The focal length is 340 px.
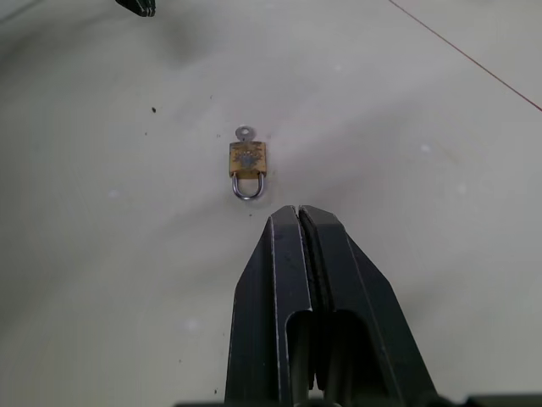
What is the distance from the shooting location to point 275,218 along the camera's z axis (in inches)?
3.25

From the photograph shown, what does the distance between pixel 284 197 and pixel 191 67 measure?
0.129 m

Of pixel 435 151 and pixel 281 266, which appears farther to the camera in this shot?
pixel 435 151

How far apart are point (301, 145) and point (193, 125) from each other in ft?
0.245

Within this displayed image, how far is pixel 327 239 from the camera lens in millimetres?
73

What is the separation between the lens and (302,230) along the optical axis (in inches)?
3.16

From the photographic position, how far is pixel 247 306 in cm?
6.4

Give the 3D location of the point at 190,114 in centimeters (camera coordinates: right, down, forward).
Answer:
(-5.3, -6.1, 23.4)

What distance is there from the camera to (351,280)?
0.065m

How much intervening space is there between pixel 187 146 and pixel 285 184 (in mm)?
70

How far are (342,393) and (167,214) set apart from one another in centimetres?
15.5

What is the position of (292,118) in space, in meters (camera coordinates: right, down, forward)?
(0.018, -0.059, 0.234)

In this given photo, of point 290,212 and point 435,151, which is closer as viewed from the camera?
point 290,212

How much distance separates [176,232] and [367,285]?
0.145 meters

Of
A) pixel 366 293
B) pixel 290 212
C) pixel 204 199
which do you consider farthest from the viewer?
pixel 204 199

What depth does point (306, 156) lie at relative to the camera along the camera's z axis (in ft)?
0.721

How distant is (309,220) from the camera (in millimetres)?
82

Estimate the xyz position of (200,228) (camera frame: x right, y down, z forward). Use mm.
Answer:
(-38, 15, 194)

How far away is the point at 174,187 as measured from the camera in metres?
0.206

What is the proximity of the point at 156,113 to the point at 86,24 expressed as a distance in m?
0.114

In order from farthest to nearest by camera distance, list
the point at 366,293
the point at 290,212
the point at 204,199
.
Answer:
the point at 204,199
the point at 290,212
the point at 366,293

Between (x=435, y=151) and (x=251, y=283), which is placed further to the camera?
(x=435, y=151)

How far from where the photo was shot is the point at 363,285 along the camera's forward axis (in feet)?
0.215
